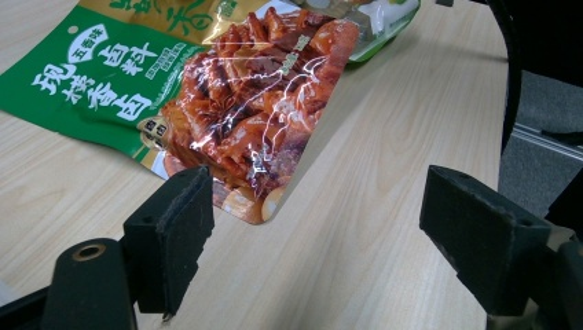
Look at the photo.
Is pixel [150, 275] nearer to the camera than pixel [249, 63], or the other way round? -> Should be pixel [150, 275].
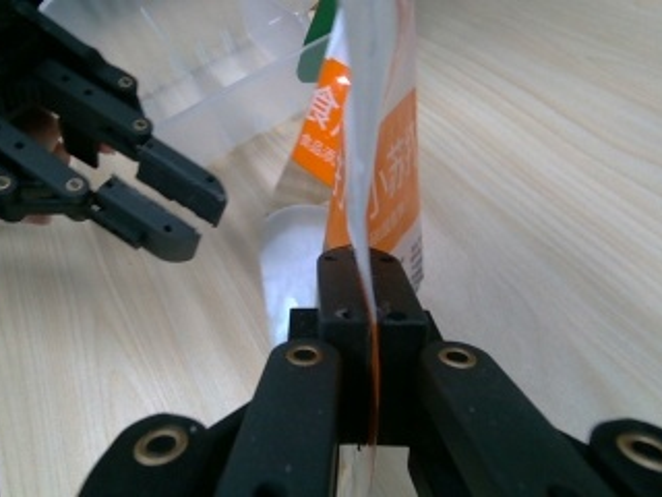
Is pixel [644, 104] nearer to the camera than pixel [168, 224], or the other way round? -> Should be pixel [168, 224].
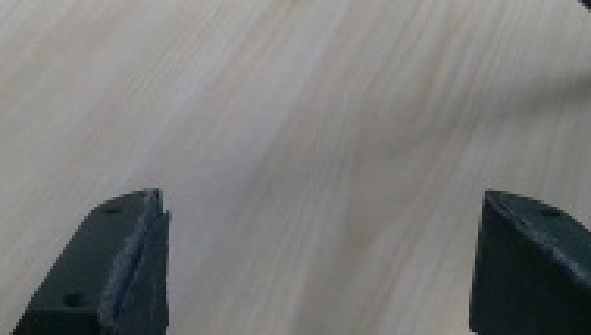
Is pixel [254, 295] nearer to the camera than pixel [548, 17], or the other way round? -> Should be pixel [254, 295].
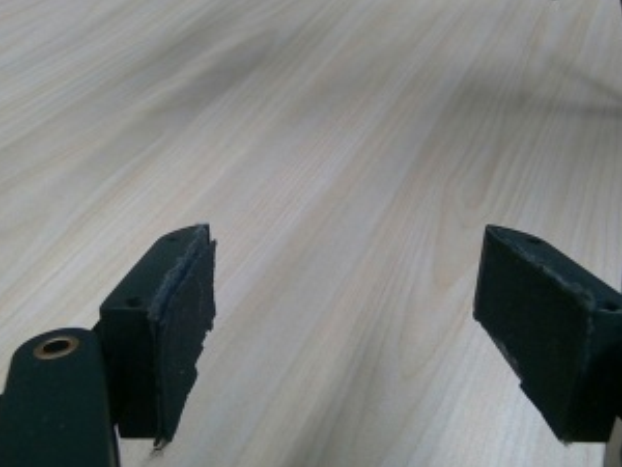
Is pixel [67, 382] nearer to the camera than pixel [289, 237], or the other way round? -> Should be pixel [67, 382].
